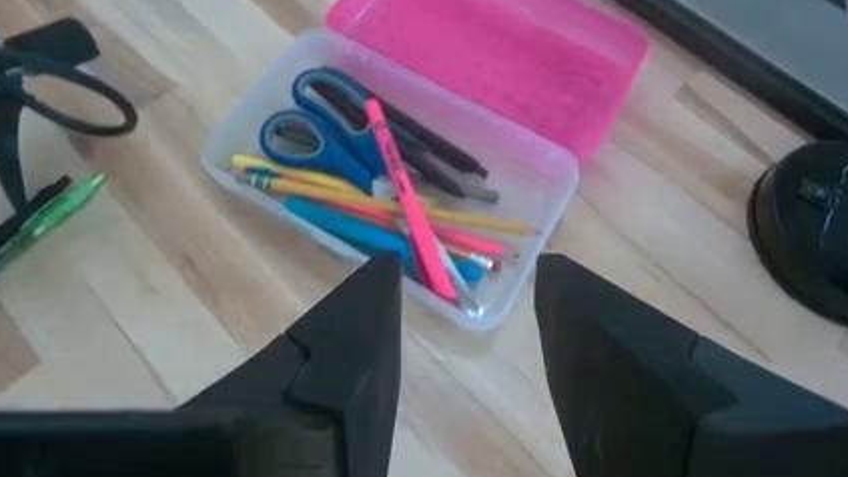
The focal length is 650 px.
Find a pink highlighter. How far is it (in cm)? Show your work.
Pixel: (428, 245)
Opposite edges: (371, 100), (444, 297)
Size in pixels = √((444 − 371)² + (297 − 100)²) = 210 px
Physical size ≈ 13.8 cm
Depth = focal length × physical size ÷ size in pixels = 650 × 13.8 ÷ 210 = 42.7 cm
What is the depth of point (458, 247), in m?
0.41
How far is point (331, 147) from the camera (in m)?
0.43
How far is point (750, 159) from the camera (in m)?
0.47
